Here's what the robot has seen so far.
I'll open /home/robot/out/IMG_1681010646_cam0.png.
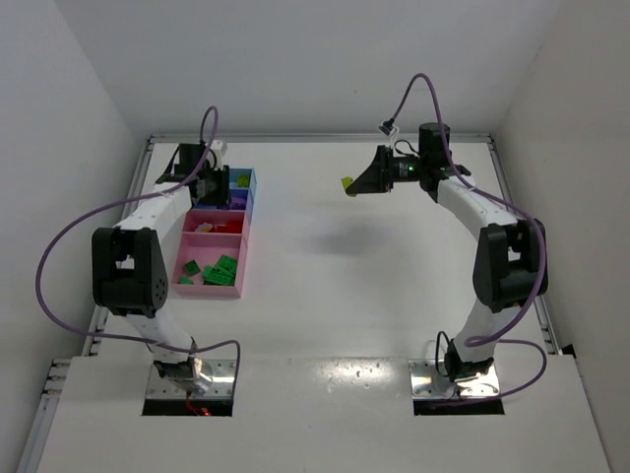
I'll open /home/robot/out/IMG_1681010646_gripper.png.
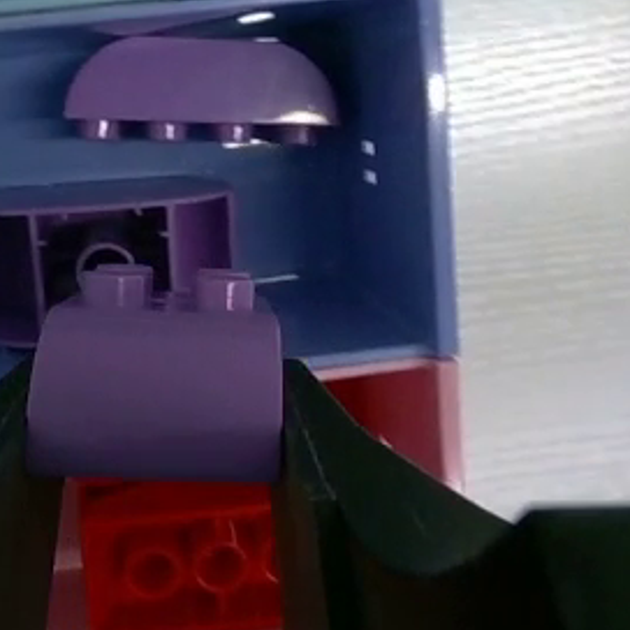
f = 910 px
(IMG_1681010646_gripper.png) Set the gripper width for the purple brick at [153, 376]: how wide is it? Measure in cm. 3.2 centimetres
